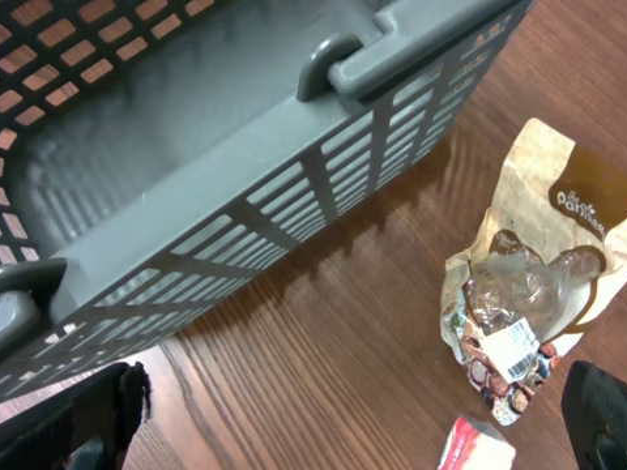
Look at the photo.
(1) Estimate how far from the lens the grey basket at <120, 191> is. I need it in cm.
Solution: 37.3 centimetres
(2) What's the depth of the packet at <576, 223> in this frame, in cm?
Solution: 33.4 centimetres
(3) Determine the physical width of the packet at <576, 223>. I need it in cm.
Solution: 12.1 centimetres
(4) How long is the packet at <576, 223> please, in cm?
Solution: 19.8 centimetres
